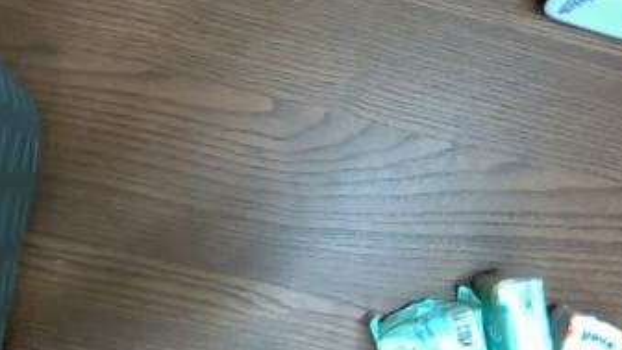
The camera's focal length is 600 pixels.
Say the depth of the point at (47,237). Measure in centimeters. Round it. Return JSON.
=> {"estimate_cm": 39}
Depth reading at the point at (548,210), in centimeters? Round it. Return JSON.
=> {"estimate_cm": 43}
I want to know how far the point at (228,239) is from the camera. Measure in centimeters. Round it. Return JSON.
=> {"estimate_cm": 40}
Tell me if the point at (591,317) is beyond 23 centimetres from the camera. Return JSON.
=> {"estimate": true}
